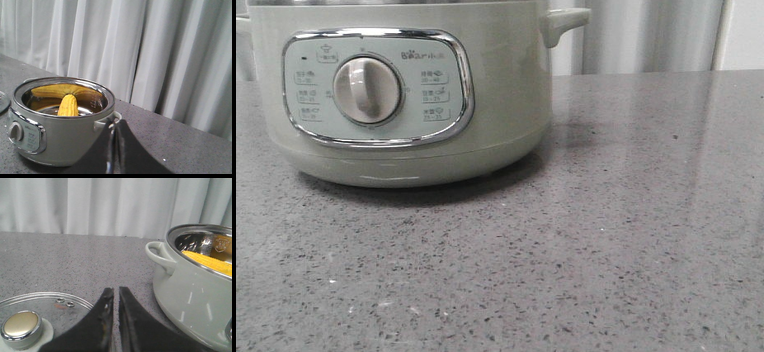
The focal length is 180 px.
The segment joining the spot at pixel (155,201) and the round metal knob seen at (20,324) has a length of 53.1 cm.
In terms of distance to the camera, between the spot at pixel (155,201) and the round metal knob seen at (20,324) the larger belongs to the spot at pixel (155,201).
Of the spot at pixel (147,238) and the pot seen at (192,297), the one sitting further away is the spot at pixel (147,238).
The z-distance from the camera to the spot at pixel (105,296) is 9.8 cm.
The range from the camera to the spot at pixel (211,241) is 40.4 cm.
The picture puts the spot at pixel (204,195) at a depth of 62.9 cm.
